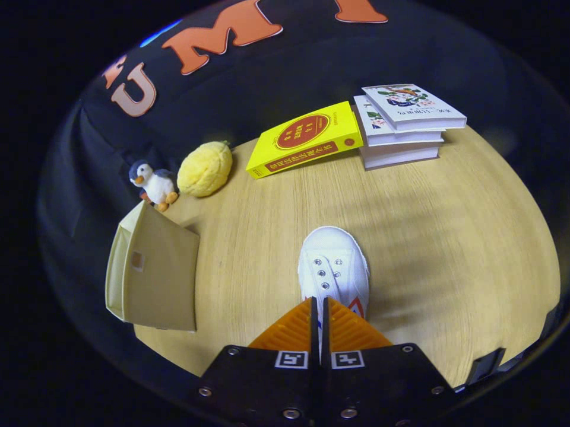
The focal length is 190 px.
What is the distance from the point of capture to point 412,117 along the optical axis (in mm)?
241

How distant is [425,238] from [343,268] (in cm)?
13.0

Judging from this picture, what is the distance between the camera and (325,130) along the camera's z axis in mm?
360

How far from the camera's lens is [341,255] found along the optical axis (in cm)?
21.9

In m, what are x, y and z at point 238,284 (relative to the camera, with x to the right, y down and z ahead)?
(-0.087, 0.143, 0.323)

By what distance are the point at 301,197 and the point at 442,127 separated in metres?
0.316

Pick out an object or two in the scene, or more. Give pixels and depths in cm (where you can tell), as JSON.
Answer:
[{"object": "small penguin toy", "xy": [154, 185], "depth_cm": 57.3}, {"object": "beige storage box", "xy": [155, 279]}, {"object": "yellow book", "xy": [306, 139], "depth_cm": 37.6}, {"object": "wooden table", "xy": [455, 237], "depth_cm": 19.1}, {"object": "white canvas shoe", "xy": [333, 267], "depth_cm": 21.1}, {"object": "yellow plush ball", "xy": [205, 169], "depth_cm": 45.0}]

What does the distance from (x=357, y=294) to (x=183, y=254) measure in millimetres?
359

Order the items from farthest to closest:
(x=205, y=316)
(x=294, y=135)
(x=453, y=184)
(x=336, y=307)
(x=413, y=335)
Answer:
(x=294, y=135), (x=205, y=316), (x=453, y=184), (x=413, y=335), (x=336, y=307)

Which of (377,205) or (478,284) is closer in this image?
(478,284)

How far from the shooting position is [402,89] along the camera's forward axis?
12.61 inches

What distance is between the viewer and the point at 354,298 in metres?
0.182

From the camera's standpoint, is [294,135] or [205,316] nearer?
[205,316]

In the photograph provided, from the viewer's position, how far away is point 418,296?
0.584ft

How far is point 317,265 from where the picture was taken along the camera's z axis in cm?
21.7

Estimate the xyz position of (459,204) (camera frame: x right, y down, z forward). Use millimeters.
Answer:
(265, -19, 210)

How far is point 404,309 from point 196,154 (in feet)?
1.862

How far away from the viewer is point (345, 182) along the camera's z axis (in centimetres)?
34.2
